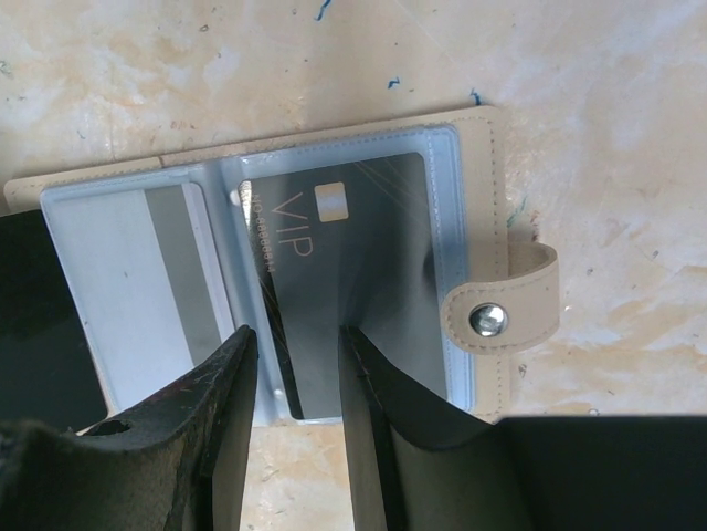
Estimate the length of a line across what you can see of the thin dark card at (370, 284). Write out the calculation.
Real size ≈ 5.4 cm
Edge pixels: (265, 303), (433, 274)
Size in pixels = sqrt((433 - 265)^2 + (303 - 274)^2) = 170 px
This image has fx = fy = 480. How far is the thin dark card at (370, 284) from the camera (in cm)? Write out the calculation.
Depth = focal length * real size / size in pixels = 480 * 5.4 / 170 = 15.2 cm
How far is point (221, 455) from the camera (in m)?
0.086
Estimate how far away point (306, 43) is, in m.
0.135
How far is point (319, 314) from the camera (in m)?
0.156
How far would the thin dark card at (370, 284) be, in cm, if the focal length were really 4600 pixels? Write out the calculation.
Depth = focal length * real size / size in pixels = 4600 * 5.4 / 170 = 146.1 cm
